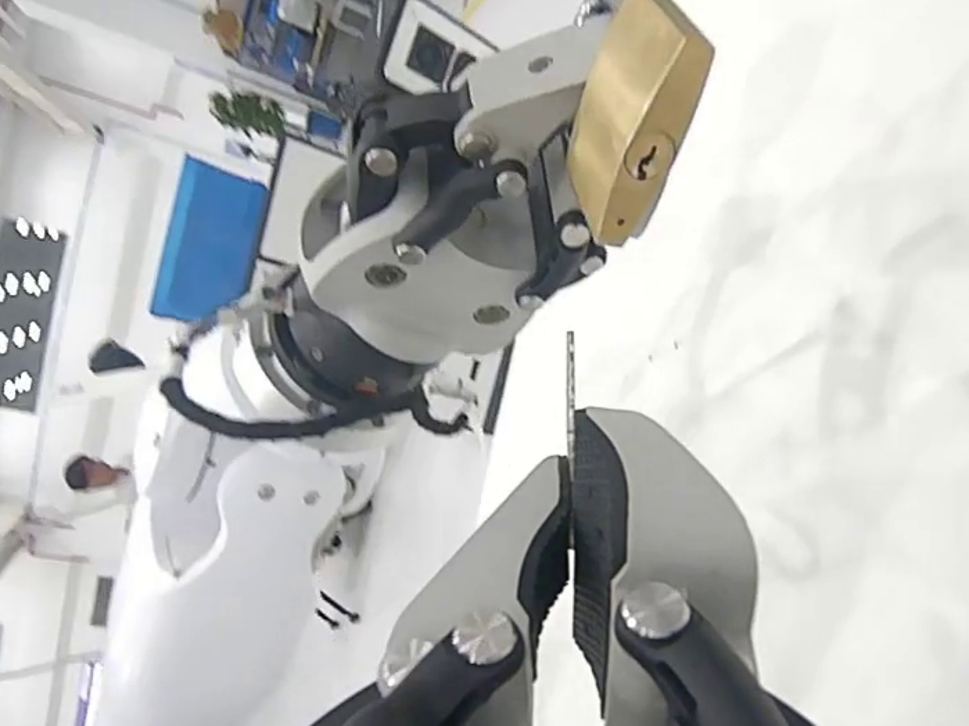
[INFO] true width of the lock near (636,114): 2.9 centimeters
